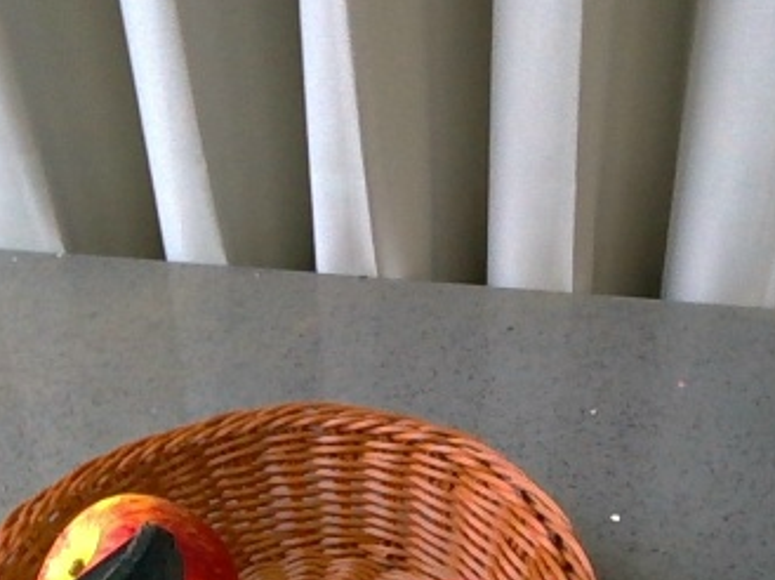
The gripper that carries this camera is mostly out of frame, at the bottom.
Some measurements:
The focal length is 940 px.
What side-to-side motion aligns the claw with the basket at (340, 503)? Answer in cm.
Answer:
6.7 centimeters to the left
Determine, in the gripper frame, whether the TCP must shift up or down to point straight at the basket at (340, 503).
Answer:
down
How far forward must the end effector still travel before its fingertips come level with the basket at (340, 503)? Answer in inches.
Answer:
10.5 inches
